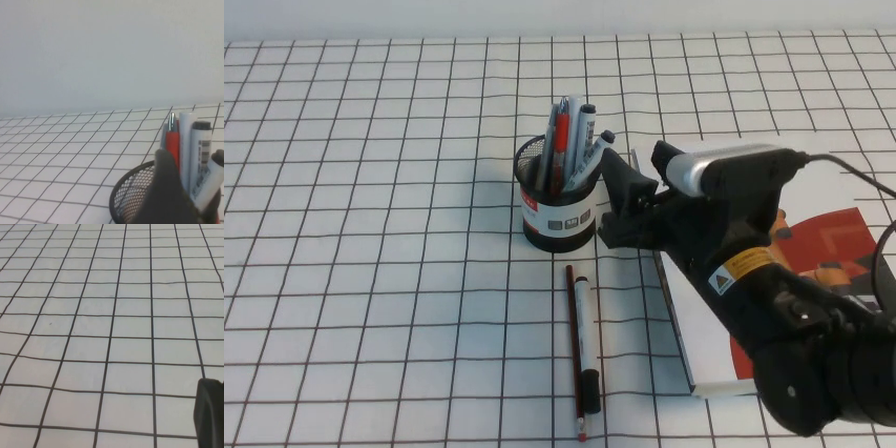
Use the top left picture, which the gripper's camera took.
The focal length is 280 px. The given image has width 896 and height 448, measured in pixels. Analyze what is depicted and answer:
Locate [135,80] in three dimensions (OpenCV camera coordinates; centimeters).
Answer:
(5.5, -7.3, 65.7)

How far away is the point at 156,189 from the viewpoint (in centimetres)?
8.5

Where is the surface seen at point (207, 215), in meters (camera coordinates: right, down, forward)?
(0.071, 0.078, 0.210)

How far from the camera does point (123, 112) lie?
69.7 centimetres

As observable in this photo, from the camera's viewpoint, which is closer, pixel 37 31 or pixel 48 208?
pixel 48 208

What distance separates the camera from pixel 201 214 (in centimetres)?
20.9

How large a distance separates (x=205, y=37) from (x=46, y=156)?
0.402 meters

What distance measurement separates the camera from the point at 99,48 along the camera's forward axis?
65.6 cm

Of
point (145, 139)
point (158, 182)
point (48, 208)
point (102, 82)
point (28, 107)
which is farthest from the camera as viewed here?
point (28, 107)

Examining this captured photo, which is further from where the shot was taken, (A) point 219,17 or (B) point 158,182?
(A) point 219,17

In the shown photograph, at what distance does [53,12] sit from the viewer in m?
0.663

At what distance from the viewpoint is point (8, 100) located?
87.1cm

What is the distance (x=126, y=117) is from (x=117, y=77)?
0.323 feet

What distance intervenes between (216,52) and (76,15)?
31.4cm

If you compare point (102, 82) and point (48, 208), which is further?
point (102, 82)

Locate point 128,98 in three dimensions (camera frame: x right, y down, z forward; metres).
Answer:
(0.041, -0.034, 0.688)

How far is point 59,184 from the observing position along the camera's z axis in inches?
19.26

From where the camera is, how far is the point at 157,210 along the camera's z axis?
0.074 meters

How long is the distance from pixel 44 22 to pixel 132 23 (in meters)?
0.225

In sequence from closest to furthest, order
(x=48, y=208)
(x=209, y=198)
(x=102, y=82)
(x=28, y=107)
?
(x=209, y=198), (x=48, y=208), (x=102, y=82), (x=28, y=107)

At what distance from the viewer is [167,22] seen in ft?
1.840

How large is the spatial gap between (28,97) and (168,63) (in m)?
0.436

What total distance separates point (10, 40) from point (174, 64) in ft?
1.426
